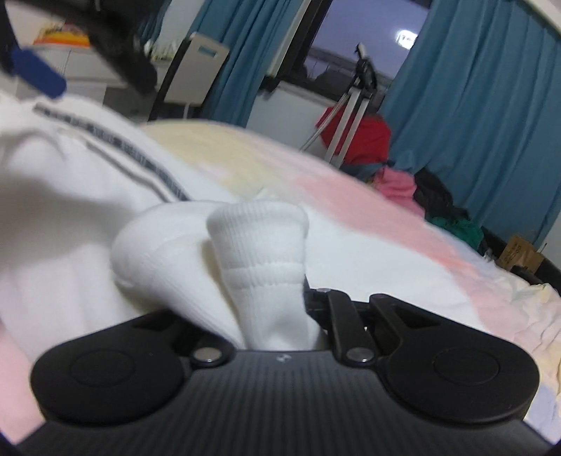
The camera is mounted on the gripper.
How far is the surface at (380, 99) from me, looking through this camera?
5.0 ft
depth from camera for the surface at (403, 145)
4.8 ft
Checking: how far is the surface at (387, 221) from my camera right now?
1.5 ft
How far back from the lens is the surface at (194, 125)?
1.7 ft
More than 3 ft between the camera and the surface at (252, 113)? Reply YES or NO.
YES
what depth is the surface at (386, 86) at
5.1 ft
